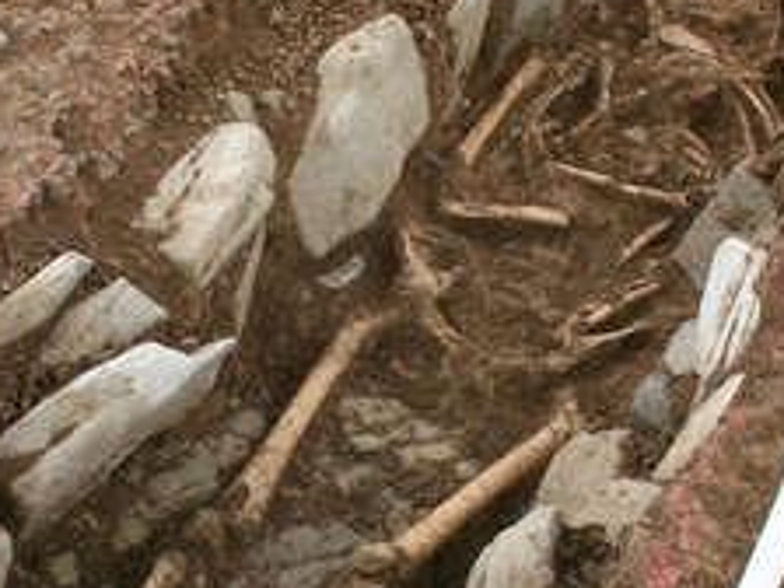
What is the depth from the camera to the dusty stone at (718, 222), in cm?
367.4
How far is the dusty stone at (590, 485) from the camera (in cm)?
290.6
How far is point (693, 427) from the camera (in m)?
2.619
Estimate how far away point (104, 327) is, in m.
2.891
